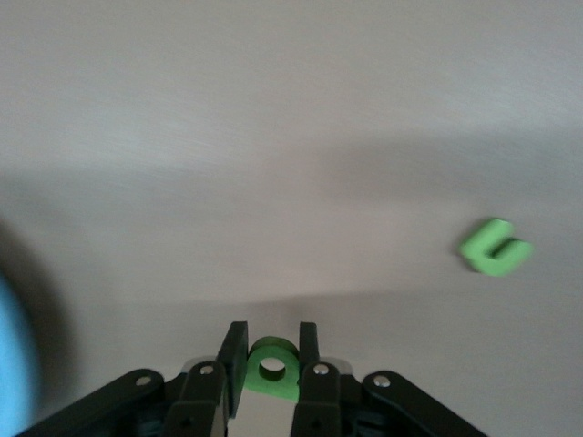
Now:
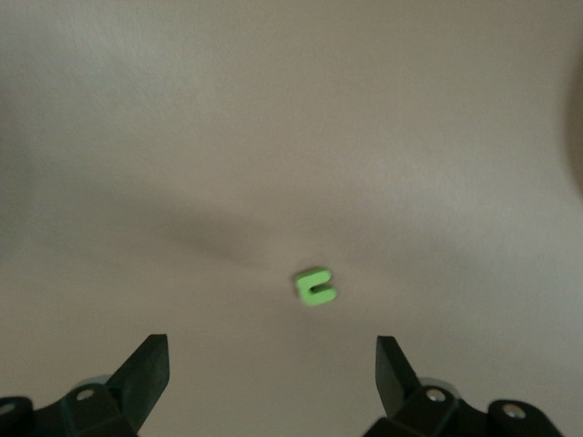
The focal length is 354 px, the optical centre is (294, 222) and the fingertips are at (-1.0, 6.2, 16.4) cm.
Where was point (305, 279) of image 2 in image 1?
[473, 241]
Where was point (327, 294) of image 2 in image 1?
[518, 251]
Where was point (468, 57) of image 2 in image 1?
out of view
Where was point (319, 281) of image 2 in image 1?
[493, 238]
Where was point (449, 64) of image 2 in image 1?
out of view
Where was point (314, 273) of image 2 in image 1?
[483, 229]
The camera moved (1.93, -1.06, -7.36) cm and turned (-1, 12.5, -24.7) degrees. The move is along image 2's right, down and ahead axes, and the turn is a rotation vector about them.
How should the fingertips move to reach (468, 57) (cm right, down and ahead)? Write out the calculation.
Match in image 1: out of view, so can't triangulate
Depth by eye ≈ 23.3 cm
Right of the camera ≈ 11.6 cm
Down from the camera ≈ -11.0 cm
Offset = (right, down, depth) − fingertips = (11.6, -11.0, 23.3) − (-1.0, 6.2, 16.4) = (12.6, -17.2, 6.9) cm
If I closed now, would that point be between the fingertips? no
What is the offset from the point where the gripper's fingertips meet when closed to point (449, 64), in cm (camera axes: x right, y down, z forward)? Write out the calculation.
Match in image 1: out of view, so can't triangulate
Depth by eye ≈ 23.3 cm
Right of the camera = (x − centre x) × depth ÷ focal length = (449 − 294) × 23.3 ÷ 354 = 10.2 cm
Down from the camera = (y − centre y) × depth ÷ focal length = (64 − 222) × 23.3 ÷ 354 = -10.4 cm
Offset = (right, down, depth) − fingertips = (10.2, -10.4, 23.3) − (-1.0, 6.2, 16.4) = (11.2, -16.6, 6.9) cm
If I closed now, would that point be between the fingertips? no
